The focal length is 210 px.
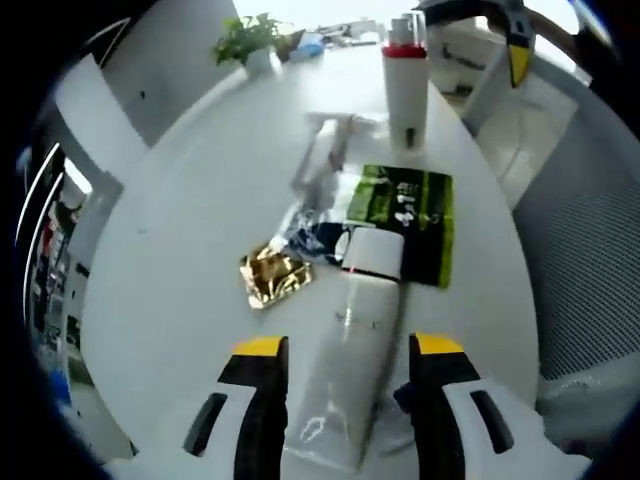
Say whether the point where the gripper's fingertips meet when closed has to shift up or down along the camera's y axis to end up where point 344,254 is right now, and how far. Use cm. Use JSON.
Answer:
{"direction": "up", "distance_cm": 4.3}

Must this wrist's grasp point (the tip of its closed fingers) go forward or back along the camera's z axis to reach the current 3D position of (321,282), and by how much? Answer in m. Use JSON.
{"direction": "forward", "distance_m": 0.047}

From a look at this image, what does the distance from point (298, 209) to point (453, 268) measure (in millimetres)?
156

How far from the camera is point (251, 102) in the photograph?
0.440 m

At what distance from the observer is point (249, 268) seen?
0.621 feet

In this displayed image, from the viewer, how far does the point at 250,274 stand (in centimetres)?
18.6

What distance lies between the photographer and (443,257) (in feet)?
0.518

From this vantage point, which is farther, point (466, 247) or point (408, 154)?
point (408, 154)

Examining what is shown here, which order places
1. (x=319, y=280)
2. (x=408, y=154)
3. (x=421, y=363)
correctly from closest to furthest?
(x=421, y=363) → (x=319, y=280) → (x=408, y=154)

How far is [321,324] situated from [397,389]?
0.252ft

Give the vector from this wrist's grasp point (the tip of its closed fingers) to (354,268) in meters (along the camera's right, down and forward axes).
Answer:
(0.012, -0.035, 0.015)

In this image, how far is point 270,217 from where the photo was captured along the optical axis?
0.216 metres

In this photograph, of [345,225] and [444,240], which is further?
[345,225]

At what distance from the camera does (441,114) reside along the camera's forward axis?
250 mm

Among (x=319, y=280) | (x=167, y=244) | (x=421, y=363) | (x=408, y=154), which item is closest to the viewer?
(x=421, y=363)

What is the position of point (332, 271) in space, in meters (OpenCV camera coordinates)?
(-0.006, 0.021, 0.174)

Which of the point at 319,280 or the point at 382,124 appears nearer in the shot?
the point at 319,280

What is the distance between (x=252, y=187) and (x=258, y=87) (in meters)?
0.553

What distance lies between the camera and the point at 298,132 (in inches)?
11.32

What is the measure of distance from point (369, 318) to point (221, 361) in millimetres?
146

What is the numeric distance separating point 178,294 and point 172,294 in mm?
14

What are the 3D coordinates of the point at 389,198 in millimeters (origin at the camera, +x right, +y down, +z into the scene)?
(46, -44, 192)

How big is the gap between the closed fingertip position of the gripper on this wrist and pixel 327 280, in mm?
53

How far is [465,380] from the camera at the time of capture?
0.056 metres

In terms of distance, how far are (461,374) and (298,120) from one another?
0.380 m

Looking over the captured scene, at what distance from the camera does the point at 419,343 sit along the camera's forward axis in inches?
3.59

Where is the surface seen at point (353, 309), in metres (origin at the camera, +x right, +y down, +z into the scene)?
(0.008, 0.040, 0.128)
